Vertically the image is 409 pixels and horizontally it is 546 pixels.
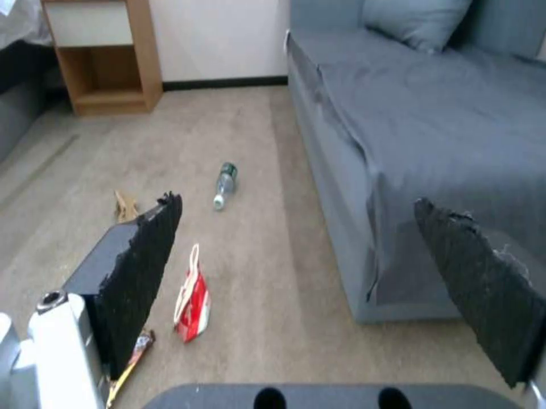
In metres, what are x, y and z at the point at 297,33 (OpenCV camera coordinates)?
(0.116, -0.630, 1.337)

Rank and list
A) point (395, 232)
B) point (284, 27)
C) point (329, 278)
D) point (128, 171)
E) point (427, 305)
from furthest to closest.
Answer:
point (284, 27), point (128, 171), point (329, 278), point (427, 305), point (395, 232)

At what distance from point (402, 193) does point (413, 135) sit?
6.18 inches

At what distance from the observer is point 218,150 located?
4.043 feet

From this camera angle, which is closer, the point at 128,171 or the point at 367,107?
the point at 367,107

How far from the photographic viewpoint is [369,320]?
63.3cm

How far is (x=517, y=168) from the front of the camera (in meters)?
0.455

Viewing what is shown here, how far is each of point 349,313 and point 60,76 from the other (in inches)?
76.70

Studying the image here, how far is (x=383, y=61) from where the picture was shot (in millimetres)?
934

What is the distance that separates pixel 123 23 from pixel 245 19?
0.693 m

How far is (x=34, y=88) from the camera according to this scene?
146.3 centimetres

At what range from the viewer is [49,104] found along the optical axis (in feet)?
5.356

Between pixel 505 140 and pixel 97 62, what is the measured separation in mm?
1943

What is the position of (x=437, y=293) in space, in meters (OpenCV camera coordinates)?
(0.303, 0.123, 0.506)

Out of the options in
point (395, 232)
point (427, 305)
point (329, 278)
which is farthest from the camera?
point (329, 278)

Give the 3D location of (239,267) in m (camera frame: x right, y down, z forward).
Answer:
(-0.093, 0.127, 0.762)

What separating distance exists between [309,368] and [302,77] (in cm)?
78.3

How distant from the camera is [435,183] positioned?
0.431m

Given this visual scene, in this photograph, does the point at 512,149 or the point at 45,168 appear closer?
the point at 512,149

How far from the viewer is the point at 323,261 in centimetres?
77.7

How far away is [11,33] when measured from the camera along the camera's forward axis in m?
1.144

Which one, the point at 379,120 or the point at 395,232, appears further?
the point at 379,120

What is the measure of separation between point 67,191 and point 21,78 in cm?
61.9
